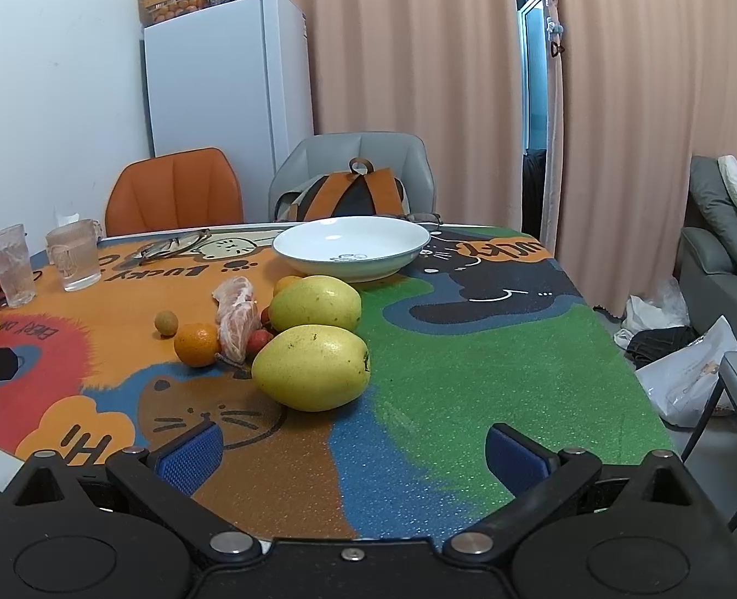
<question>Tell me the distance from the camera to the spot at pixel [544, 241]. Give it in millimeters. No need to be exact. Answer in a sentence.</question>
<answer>The depth of the spot at pixel [544, 241] is 1754 mm.</answer>
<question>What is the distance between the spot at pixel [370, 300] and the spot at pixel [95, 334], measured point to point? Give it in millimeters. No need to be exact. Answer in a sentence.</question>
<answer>The spot at pixel [370, 300] and the spot at pixel [95, 334] sit about 320 mm from each other.</answer>
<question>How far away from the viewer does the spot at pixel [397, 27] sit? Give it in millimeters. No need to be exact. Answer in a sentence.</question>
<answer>The depth of the spot at pixel [397, 27] is 1456 mm.</answer>
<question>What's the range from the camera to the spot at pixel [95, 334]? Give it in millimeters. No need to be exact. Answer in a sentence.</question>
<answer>In this image, the depth of the spot at pixel [95, 334] is roughly 392 mm.</answer>
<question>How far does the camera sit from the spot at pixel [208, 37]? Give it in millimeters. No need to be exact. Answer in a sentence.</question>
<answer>The camera is separated from the spot at pixel [208, 37] by 1122 mm.</answer>
